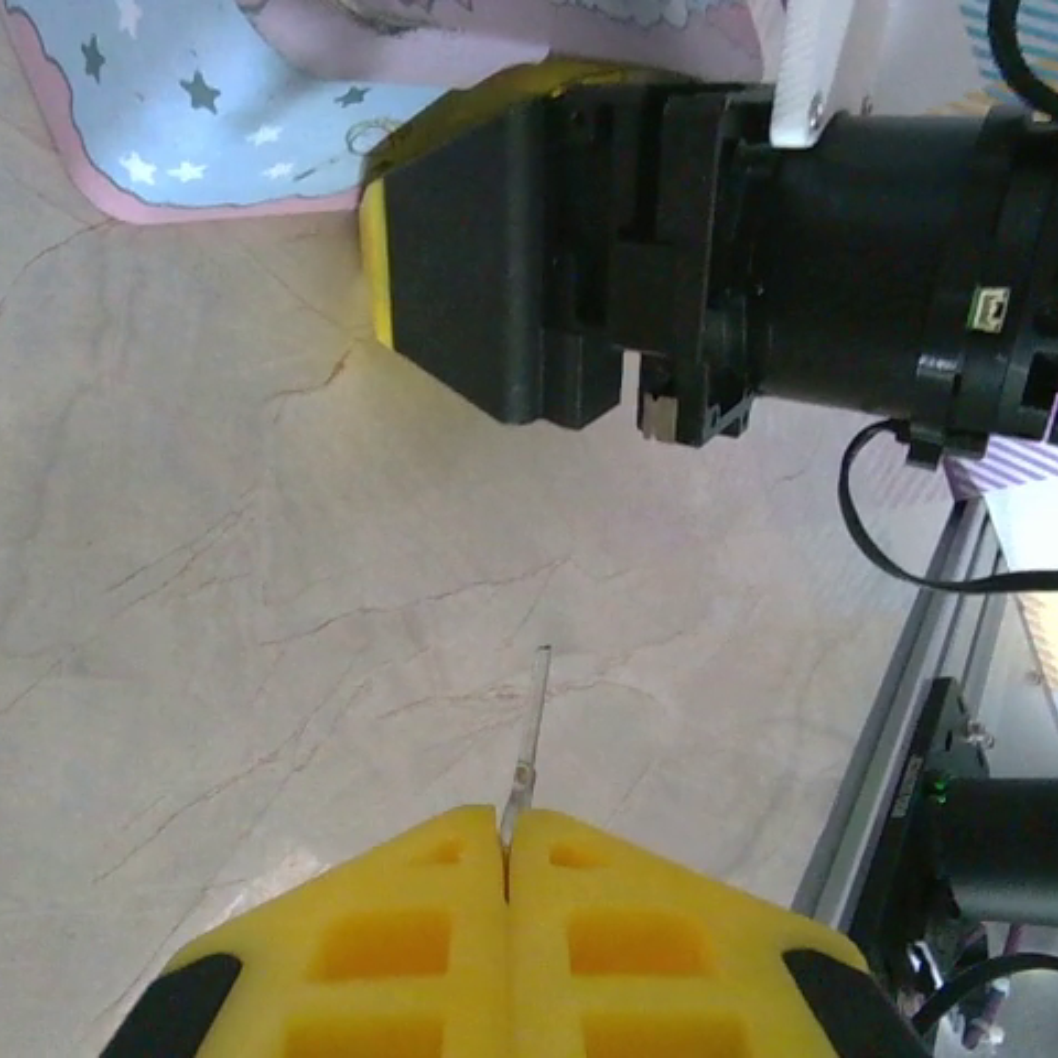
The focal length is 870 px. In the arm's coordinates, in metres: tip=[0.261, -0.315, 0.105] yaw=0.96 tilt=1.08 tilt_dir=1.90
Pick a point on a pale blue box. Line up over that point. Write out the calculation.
Pale blue box: pixel (188, 100)
Spot straight below the gripper: (133, 853)
Error right in the picture ≈ -0.029 m, ignoring height (the point only appears right of the landing spot because of the viewpoint)
Error up in the picture ≈ 0.114 m
Picture right, in the arm's axes = (cos(yaw), sin(yaw)) = (cos(0.96), sin(0.96)) = (0.574, 0.819)
Picture up, in the arm's axes = (-sin(yaw), cos(yaw)) = (-0.819, 0.574)
Move = error right * picture right + error up * picture up = -0.029 * (0.574, 0.819) + 0.114 * (-0.819, 0.574) = (-0.110, 0.042) m
Target = tip + move = (0.261, -0.315) + (-0.110, 0.042) = (0.151, -0.273) m
Distance to move = sqrt((-0.110)^2 + 0.042^2) = 0.118 m
Lined up before moving (within 0.02 m)? 0.118 >= 0.02, so no
